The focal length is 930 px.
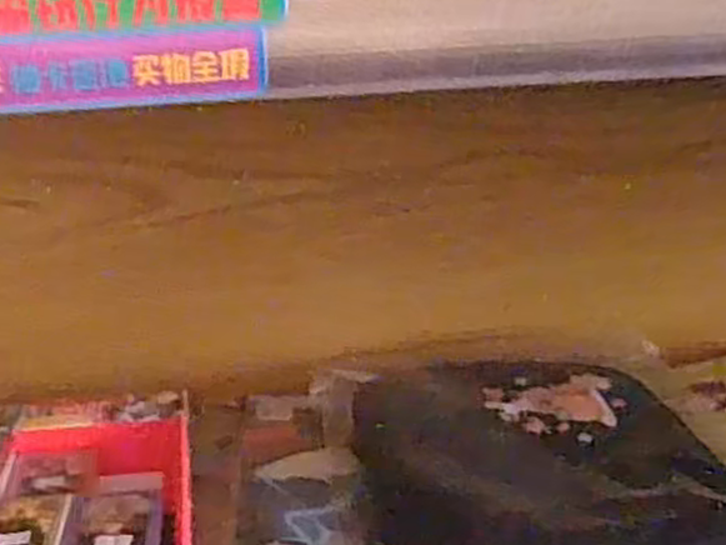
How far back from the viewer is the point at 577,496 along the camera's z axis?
1.956 feet

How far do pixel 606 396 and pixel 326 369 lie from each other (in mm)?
219

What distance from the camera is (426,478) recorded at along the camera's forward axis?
0.630 metres

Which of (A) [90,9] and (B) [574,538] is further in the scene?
(B) [574,538]

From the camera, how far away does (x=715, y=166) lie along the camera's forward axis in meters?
0.786

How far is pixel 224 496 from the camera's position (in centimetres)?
63.4

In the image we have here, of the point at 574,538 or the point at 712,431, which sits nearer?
the point at 574,538

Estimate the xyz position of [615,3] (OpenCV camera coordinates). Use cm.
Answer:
(10.8, -11.6, 41.6)

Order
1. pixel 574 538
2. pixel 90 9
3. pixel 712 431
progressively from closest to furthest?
1. pixel 90 9
2. pixel 574 538
3. pixel 712 431

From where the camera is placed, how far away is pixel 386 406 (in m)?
0.701

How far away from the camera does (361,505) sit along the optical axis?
0.618 m

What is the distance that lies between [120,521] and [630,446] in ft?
1.111

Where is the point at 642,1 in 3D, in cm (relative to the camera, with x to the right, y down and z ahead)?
(11.9, -11.6, 41.5)

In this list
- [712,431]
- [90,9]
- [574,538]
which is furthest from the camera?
[712,431]

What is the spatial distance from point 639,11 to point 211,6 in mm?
184

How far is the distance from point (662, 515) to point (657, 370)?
183 mm

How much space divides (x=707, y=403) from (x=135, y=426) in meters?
0.427

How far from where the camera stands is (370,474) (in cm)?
64.4

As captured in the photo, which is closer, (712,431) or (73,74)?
(73,74)

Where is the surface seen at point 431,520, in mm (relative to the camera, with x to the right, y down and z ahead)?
(44, 160, 595)

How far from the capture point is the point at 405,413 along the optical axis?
691mm

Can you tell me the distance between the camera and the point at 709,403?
709 mm

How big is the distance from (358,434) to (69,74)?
38.0 centimetres
